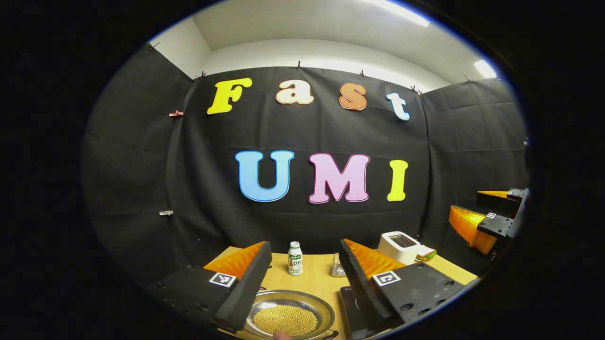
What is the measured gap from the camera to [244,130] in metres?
0.84

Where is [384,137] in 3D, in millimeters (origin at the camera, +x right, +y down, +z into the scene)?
(532, -259, 842)

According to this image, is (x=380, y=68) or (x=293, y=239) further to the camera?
(x=380, y=68)

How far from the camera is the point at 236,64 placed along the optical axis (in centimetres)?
90.8

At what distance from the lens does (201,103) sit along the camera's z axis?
83.6 cm

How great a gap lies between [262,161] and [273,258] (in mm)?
612

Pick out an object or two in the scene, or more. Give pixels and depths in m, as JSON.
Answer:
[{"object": "pale wooden worktop", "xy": [315, 278], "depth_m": 0.494}]

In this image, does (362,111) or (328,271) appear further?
(362,111)

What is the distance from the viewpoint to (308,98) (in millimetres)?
861

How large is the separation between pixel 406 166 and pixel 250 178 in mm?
980

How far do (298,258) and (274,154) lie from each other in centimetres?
61.3

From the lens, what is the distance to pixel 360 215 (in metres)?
0.80

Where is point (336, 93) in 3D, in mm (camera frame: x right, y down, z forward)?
(235, -606, 874)

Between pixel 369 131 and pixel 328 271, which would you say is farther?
pixel 369 131

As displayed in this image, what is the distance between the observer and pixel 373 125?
0.86m

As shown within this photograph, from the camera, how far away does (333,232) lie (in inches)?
31.34

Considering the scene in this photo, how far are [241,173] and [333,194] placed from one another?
540mm

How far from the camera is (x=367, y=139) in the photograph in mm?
847
